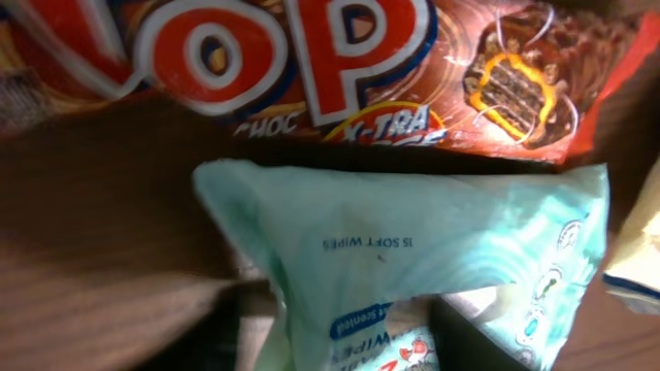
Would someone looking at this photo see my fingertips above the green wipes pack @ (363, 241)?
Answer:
no
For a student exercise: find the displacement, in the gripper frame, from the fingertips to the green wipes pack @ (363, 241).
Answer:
0.8 centimeters right; 2.9 centimeters up; 1.0 centimeters back
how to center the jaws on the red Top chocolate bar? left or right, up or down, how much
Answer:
3.5 centimeters right; 6.0 centimeters up
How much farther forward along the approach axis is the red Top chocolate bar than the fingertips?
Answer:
around 1.4 centimeters
